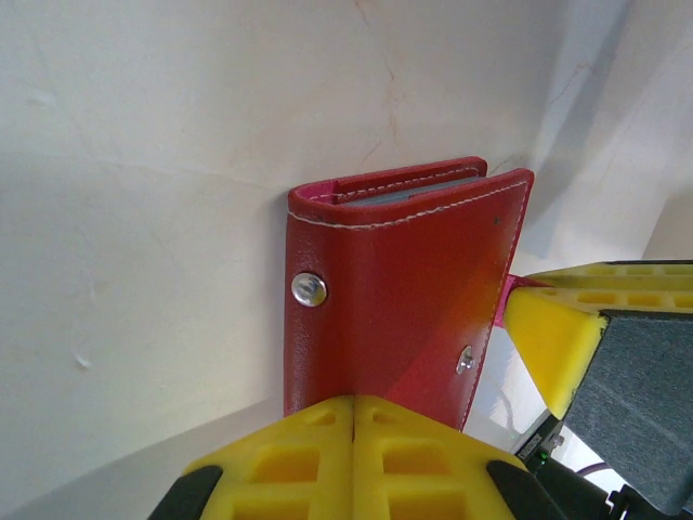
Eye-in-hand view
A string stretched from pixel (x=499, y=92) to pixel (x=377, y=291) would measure 74mm.
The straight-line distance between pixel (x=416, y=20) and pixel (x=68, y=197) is 71mm.
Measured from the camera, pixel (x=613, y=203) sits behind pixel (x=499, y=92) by 155mm.
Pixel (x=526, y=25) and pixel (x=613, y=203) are 202mm apart.
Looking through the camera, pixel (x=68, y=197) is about 52mm away.
